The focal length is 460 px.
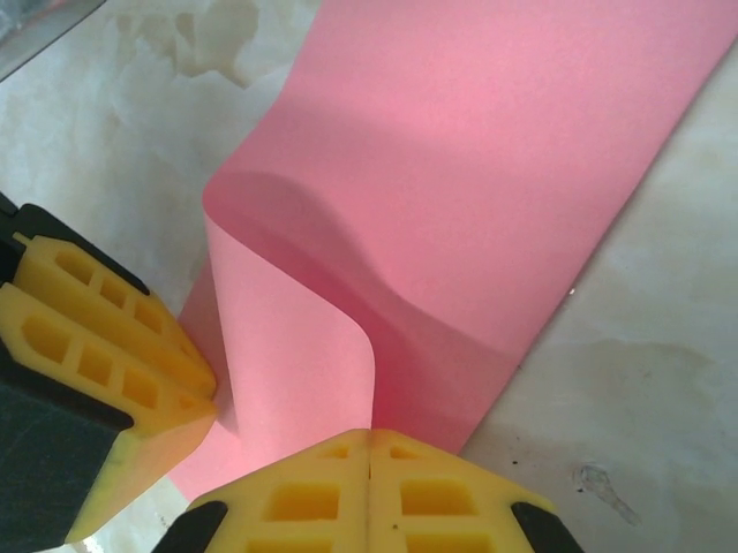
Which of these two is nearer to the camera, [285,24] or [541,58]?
[541,58]

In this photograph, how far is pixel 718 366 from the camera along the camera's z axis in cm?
7.9

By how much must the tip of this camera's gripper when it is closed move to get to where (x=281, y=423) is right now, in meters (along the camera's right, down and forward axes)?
(-0.024, 0.003, 0.027)

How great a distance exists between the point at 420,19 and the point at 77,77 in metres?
0.152

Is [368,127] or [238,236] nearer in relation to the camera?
[368,127]

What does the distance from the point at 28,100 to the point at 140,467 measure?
18.9 centimetres

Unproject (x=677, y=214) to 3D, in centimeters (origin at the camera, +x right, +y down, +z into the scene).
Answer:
(5.7, -1.2, 8.3)

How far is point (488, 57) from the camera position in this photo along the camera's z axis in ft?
0.329

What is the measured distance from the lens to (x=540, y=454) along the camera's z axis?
0.305ft

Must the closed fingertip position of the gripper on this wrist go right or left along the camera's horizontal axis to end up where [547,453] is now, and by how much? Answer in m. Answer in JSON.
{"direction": "right", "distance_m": 0.036}

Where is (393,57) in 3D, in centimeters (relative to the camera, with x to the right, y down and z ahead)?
(0.6, -5.6, 11.2)

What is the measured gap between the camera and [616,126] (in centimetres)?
8.8

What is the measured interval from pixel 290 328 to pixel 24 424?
59 millimetres

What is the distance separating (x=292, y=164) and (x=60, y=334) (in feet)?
0.228

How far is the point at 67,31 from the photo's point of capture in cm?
18.8

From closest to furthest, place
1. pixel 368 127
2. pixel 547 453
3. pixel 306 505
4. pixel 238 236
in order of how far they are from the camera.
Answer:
pixel 306 505 < pixel 547 453 < pixel 368 127 < pixel 238 236

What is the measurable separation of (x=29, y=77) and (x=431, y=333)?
0.721 feet

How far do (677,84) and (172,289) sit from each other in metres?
0.145

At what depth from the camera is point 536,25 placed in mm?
95

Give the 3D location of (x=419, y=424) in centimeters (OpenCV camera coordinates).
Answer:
(1.1, 3.3, 10.5)

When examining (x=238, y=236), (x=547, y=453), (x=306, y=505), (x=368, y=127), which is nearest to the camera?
(x=306, y=505)

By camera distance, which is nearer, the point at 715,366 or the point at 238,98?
the point at 715,366

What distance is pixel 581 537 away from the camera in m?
0.089

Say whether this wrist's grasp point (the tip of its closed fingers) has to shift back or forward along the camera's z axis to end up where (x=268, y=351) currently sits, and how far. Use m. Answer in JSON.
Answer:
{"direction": "forward", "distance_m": 0.030}

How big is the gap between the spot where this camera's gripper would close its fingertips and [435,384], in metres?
0.021

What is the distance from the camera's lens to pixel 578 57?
0.091m

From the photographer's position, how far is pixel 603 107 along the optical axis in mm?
89
